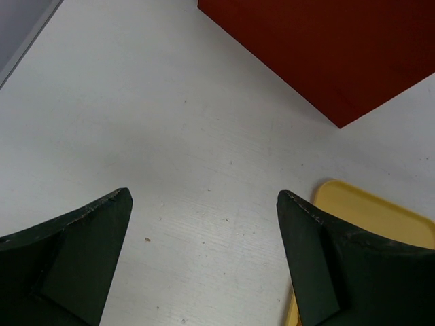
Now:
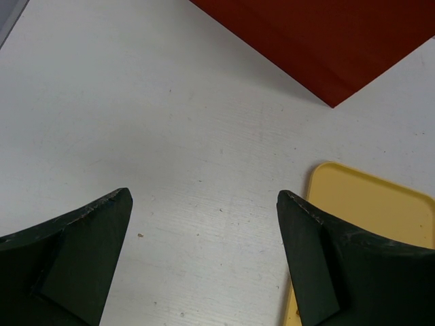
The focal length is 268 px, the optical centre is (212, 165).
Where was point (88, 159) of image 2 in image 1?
[102, 162]
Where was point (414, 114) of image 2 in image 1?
[419, 139]
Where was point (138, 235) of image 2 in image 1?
[146, 239]
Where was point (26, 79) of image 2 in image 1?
[49, 80]
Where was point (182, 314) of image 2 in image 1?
[183, 321]
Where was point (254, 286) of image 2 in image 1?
[255, 298]
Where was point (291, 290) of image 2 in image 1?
[292, 301]
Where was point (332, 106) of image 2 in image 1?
[340, 127]
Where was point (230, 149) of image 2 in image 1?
[240, 161]
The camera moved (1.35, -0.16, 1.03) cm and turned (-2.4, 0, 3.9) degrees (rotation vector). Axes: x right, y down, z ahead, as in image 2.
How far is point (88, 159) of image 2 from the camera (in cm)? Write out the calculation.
Match in image 1: (102, 162)
Lens distortion: small
With the camera's turn undone = (102, 162) rotated by (2.4, 0, -3.9) degrees = (102, 158)
Shift in x = 102 − 88 = 14 px
Pixels from centre = 102 − 212 = -110 px
Depth = (focal length × move right − pixels from centre × move ahead) / shift = (268 × 1.35 − (-110) × 1.03) / 14 = (361.8 − (-113.3)) / 14 = 475.1 / 14 = 33.9 cm
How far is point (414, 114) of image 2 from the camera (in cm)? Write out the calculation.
Match in image 1: (419, 139)
Lens distortion: small
With the camera's turn undone = (419, 139) rotated by (2.4, 0, -3.9) degrees = (418, 113)
Shift in x = 418 − 414 = 4 px, too small to triangulate
Depth ≈ 45.7 cm
